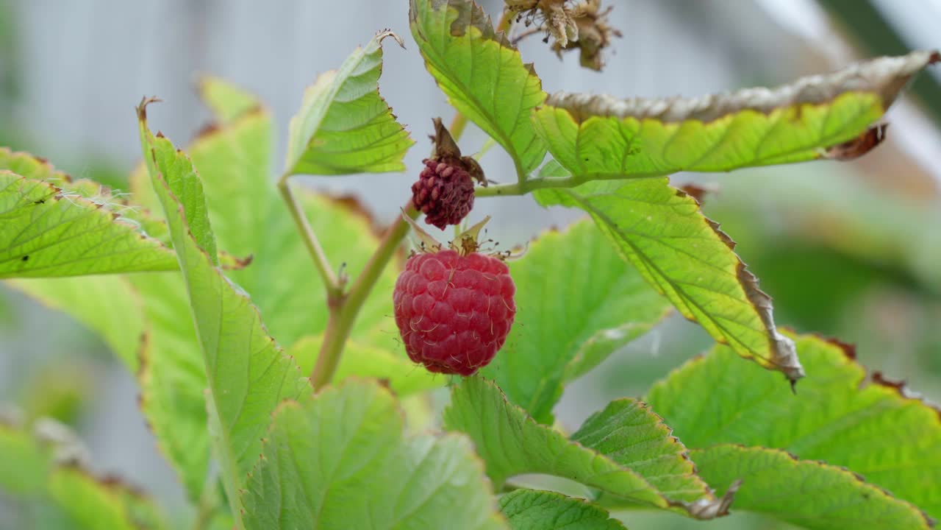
1. What's the range from the camera to the green serrated leaf at (220, 322), in cm?
19.9 cm
2. I'd like to know the width of the yellow-green leaf at (348, 121). I need it in cm.
1.9 cm
3. need width of the ripe red raspberry at (453, 309)
I need it in cm.
2.1 cm
4. Figure out the length of the green serrated leaf at (220, 322). I need it in cm.
6.2 cm
